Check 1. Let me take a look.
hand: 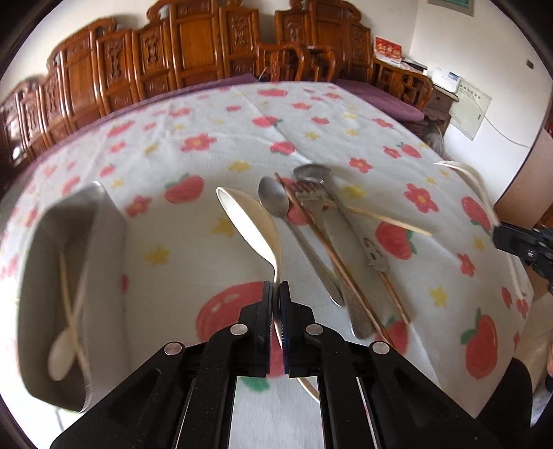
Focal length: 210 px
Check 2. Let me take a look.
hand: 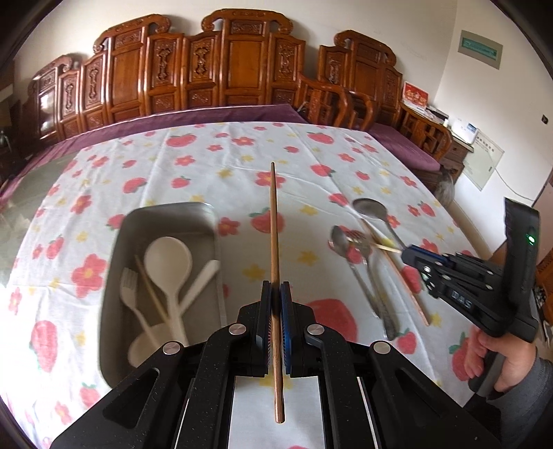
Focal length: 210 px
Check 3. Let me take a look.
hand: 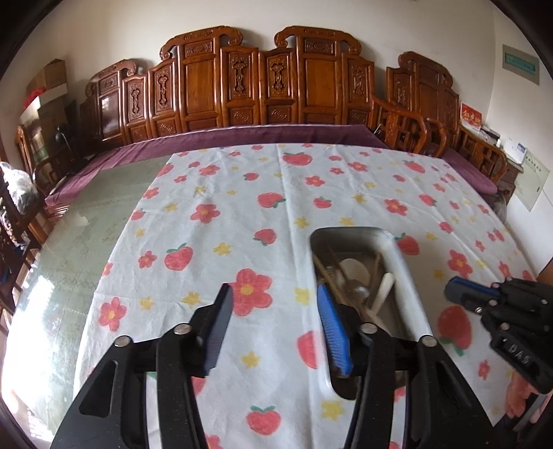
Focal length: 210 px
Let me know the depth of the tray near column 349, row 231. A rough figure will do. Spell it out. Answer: Two hundred seventy-eight millimetres
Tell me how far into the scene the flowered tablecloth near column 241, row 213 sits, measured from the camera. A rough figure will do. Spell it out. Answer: Three hundred seventy-seven millimetres
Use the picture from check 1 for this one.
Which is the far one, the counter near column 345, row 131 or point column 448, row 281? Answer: The counter near column 345, row 131
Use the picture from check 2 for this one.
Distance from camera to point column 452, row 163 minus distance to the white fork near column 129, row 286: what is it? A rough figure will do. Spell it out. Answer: Nine hundred forty-eight millimetres
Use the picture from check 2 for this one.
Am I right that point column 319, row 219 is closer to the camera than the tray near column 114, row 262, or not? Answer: No
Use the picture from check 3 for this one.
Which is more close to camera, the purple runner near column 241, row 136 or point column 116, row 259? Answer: Point column 116, row 259
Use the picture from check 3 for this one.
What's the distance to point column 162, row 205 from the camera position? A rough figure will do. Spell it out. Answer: Four hundred two millimetres
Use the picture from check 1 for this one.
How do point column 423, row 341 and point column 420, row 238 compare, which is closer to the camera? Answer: Point column 423, row 341
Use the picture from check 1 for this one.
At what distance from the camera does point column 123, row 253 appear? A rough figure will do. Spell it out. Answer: One hundred seventy-two millimetres
